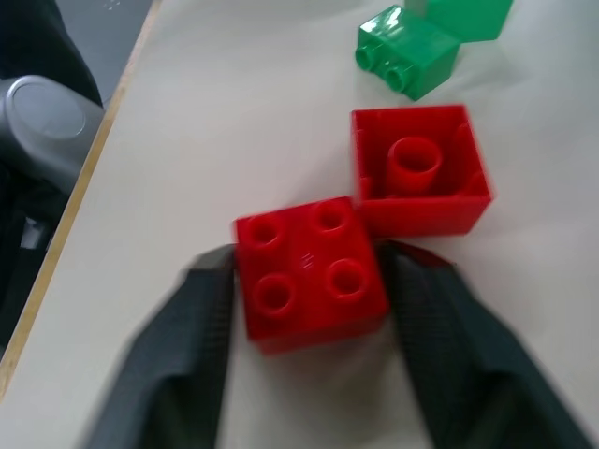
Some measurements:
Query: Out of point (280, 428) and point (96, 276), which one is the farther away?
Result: Point (96, 276)
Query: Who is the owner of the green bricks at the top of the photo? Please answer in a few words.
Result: Cannot be determined from the photo.
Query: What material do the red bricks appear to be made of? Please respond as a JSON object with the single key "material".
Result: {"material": "plastic"}
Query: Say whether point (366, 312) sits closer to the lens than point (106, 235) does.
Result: Yep
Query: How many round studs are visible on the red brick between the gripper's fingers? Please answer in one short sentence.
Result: There are four round studs visible on that brick.
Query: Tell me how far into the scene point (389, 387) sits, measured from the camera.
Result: About 9 cm
